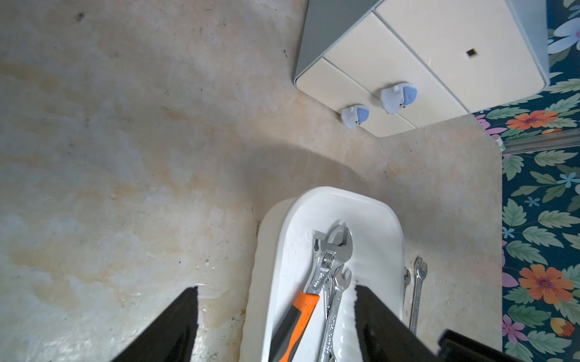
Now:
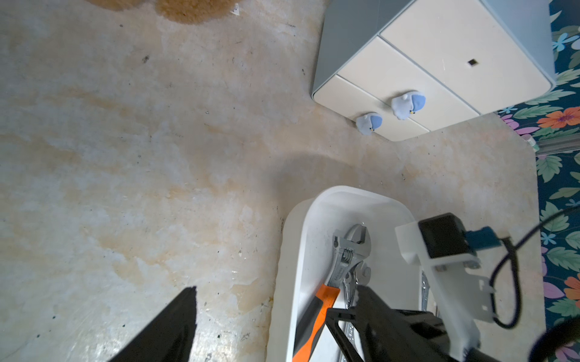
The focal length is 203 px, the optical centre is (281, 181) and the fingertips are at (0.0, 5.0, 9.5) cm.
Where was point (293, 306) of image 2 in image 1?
[268, 318]
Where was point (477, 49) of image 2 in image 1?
[478, 38]
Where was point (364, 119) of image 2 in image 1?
[350, 112]
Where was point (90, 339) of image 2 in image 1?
out of view
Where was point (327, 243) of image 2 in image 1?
[307, 246]
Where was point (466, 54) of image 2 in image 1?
[466, 43]
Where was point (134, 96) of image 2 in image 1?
[62, 65]
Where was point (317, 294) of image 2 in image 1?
[295, 303]
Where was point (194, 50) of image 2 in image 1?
[149, 12]
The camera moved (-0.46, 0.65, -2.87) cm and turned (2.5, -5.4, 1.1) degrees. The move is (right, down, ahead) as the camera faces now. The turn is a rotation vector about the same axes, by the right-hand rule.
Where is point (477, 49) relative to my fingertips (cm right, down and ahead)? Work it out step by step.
Same point in image 1: (478, 38)
Lens distortion: small
Without the rotation = (478, 38) rotated by (-2.5, 5.4, -1.1) degrees = (509, 33)
Shift in x = 509 - 477 = 32 px
Pixels from centre = 509 - 281 = 228 px
Depth = (focal length * move right - pixels from centre * move ahead) / shift = (203 * (-0.46) - 228 * (-2.87)) / 32 = (-93.38 - (-654.36)) / 32 = 560.98 / 32 = 17.5 cm
Right of the camera: about 17.0 cm
Down from the camera: about -10.7 cm
Offset = (right, down, depth) - fingertips = (17.0, -10.7, 17.5) - (0.0, 5.0, 9.5) = (17.0, -15.7, 8.0) cm
Is that point where the fingertips would close? no
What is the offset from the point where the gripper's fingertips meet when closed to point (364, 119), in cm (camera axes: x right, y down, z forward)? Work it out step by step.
Same point in image 1: (350, 112)
Lens distortion: small
Without the rotation = (350, 112) rotated by (-2.5, 5.4, -1.1) degrees = (370, 118)
Shift in x = 370 - 364 = 6 px, too small to triangulate
Depth by eye: about 27.0 cm
Right of the camera: about 11.1 cm
Down from the camera: about -7.8 cm
Offset = (right, down, depth) - fingertips = (11.1, -7.8, 27.0) - (0.0, 5.0, 9.5) = (11.1, -12.8, 17.5) cm
Is that point where the fingertips would close? no
